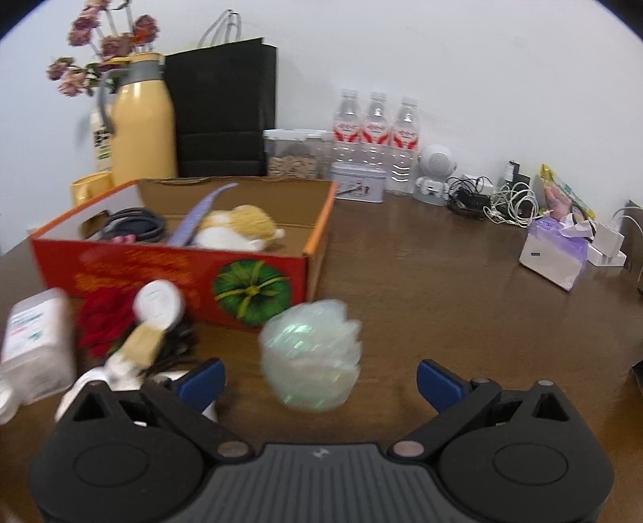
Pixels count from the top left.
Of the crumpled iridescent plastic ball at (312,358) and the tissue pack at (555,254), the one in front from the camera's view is the crumpled iridescent plastic ball.
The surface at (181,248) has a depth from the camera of 189 mm.
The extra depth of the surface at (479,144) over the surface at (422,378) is 439 mm.
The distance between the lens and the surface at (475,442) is 54 mm.
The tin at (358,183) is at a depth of 536 mm.
